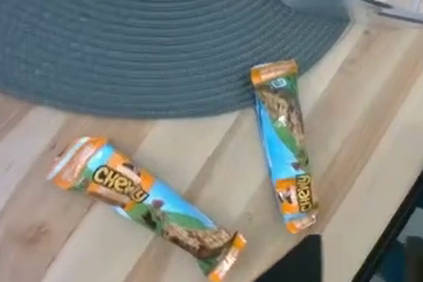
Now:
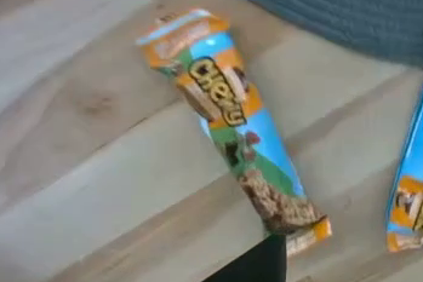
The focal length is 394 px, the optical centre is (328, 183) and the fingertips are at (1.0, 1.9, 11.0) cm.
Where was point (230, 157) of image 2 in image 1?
[150, 223]
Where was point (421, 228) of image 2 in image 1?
[306, 208]
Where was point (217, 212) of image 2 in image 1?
[159, 266]
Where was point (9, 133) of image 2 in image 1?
out of view
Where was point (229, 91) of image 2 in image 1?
[127, 180]
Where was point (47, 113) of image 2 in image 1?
out of view
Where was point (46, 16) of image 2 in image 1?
out of view
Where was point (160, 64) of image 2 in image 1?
[71, 185]
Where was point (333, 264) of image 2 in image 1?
[266, 262]
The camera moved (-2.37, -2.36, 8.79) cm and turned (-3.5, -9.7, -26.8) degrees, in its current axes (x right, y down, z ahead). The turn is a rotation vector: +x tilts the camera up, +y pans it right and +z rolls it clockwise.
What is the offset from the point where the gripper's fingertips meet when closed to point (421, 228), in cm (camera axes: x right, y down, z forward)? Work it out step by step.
In image 1: (306, 208)
Lens distortion: small
With the camera's turn undone = (306, 208) rotated by (3.5, 9.7, 26.8) degrees = (367, 188)
Shift in x = 367 - 421 = -54 px
Pixels from centre = 367 - 328 = 39 px
Depth = (focal length * move right - pixels from centre * move ahead) / shift = (394 * (-2.37) - 39 * 8.79) / (-54) = (-933.78 - 342.81) / (-54) = -1276.59 / (-54) = 23.6 cm
Right of the camera = (x - centre x) * depth / focal length = (421 - 328) * 23.6 / 394 = 5.6 cm
Down from the camera = (y - centre y) * depth / focal length = (228 - 183) * 23.6 / 394 = 2.7 cm
From the fingertips = (right, down, depth) - fingertips = (5.6, 2.7, 23.6) - (1.0, 1.9, 11.0) = (4.6, 0.8, 12.6) cm
Between the fingers? no
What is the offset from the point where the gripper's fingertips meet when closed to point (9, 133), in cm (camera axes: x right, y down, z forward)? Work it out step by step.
In image 1: out of view, so can't triangulate
Depth by eye: about 18.8 cm
Right of the camera: about -15.5 cm
Down from the camera: about -2.4 cm
From the fingertips = (right, down, depth) - fingertips = (-15.5, -2.4, 18.8) - (1.0, 1.9, 11.0) = (-16.5, -4.3, 7.8) cm
Between the fingers? no
